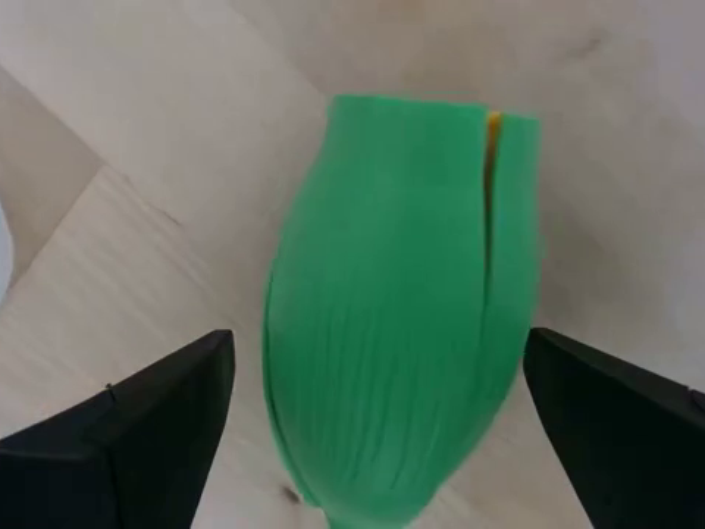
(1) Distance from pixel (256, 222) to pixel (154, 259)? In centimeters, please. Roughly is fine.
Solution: 3 centimeters
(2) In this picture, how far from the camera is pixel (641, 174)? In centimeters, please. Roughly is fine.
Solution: 10 centimeters
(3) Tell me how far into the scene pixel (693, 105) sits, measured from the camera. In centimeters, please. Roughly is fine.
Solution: 10 centimeters
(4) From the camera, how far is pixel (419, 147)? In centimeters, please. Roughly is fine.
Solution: 8 centimeters
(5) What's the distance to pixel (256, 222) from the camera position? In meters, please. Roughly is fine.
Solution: 0.11 meters
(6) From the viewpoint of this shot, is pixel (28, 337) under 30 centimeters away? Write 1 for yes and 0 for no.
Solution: 1
